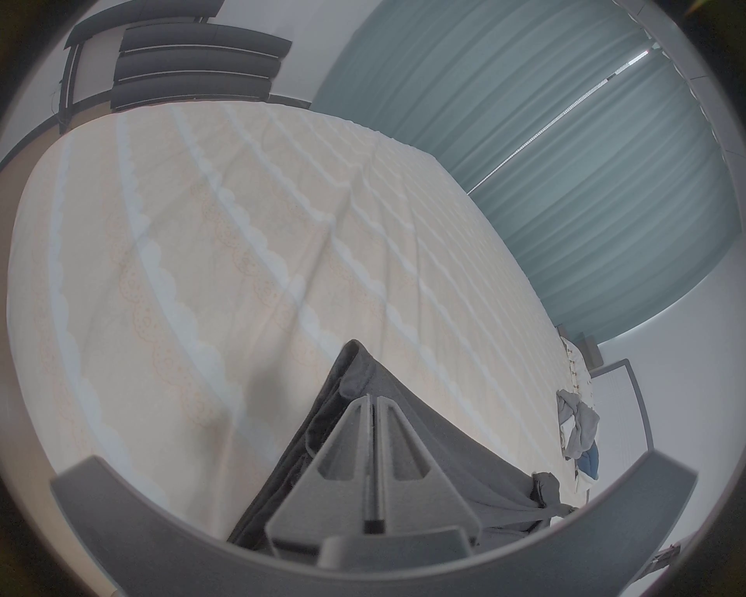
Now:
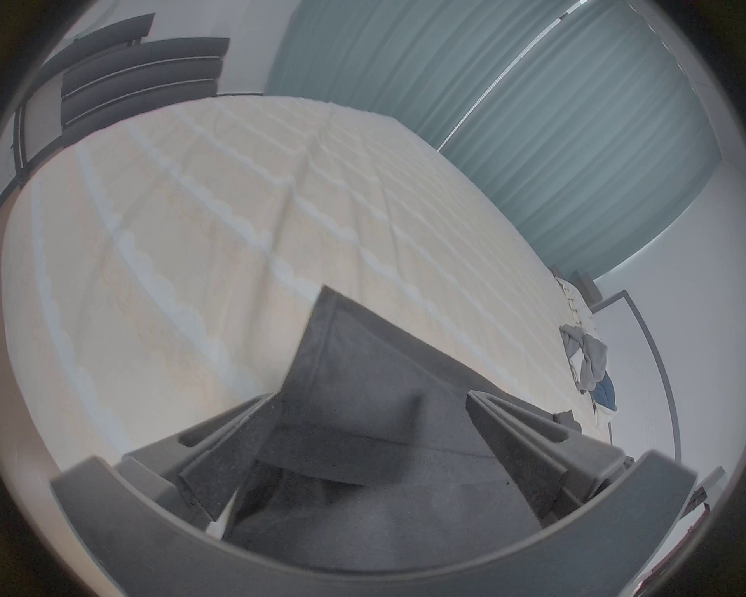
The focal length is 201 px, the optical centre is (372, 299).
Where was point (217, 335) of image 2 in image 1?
[236, 382]
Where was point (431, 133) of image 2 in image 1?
[465, 174]
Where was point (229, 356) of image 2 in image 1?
[246, 405]
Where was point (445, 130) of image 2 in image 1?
[480, 174]
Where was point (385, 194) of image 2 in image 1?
[417, 243]
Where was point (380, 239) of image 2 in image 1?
[406, 295]
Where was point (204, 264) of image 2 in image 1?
[231, 301]
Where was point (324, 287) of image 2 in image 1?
[349, 342]
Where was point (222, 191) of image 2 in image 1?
[260, 217]
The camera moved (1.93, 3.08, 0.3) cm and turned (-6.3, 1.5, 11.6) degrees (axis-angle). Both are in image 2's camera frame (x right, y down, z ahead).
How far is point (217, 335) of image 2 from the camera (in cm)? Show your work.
Match in image 1: (236, 382)
Lens distortion: too large to triangulate
Depth by eye ≈ 9.6 cm
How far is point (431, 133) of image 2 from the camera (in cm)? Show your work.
Match in image 1: (465, 174)
Lens distortion: too large to triangulate
Depth by eye ≈ 107.4 cm
